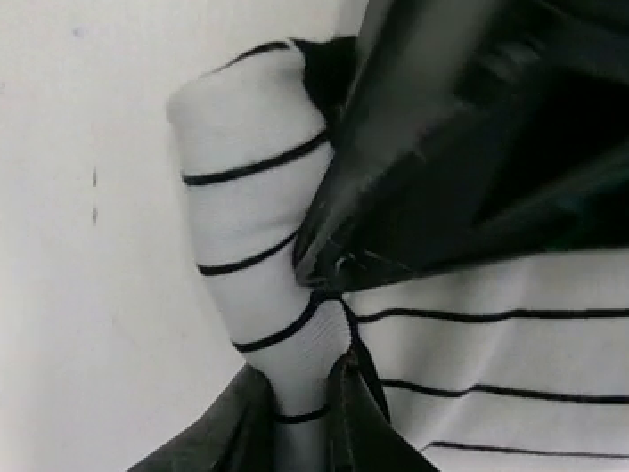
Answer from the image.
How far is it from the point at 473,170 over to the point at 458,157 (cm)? 0.4 cm
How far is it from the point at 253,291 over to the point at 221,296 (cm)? 0.7 cm
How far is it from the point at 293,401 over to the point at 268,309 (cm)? 1.9 cm
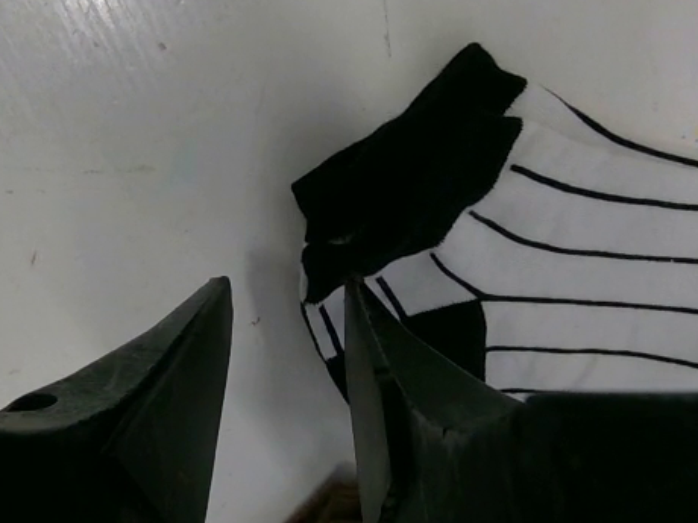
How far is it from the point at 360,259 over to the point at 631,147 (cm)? 8.0 cm
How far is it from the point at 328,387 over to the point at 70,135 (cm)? 10.5 cm
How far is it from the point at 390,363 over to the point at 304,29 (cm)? 8.9 cm
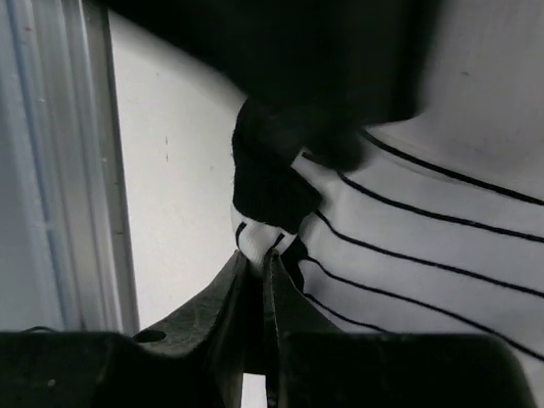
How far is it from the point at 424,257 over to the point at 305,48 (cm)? 9.8 cm
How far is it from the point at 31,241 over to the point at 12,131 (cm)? 7.9 cm
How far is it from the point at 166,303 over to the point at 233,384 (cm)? 11.6 cm
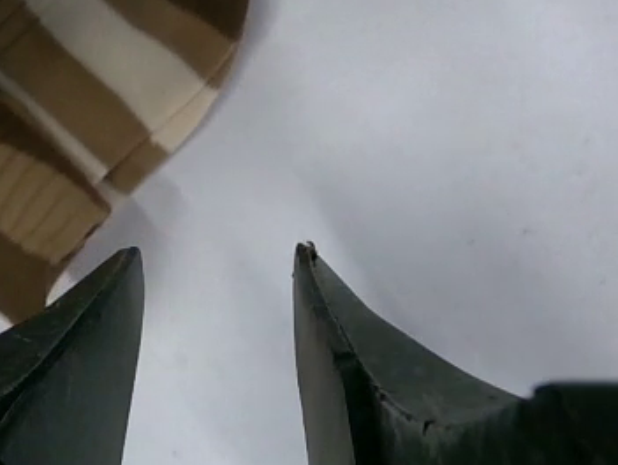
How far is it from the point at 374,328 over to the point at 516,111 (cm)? 13.8 cm
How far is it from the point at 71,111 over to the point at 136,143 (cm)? 2.3 cm
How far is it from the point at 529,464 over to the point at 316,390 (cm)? 7.1 cm
